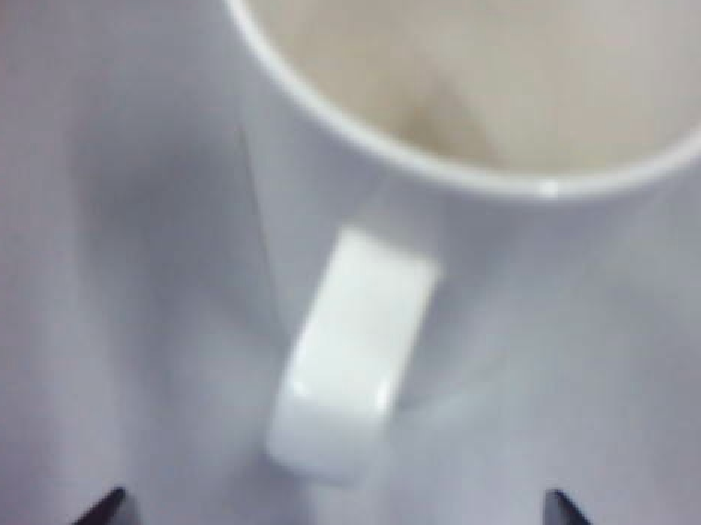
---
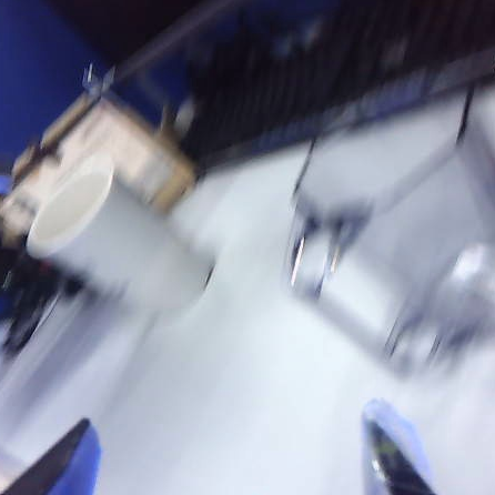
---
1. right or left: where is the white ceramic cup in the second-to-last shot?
Right
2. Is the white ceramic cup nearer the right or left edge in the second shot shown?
Left
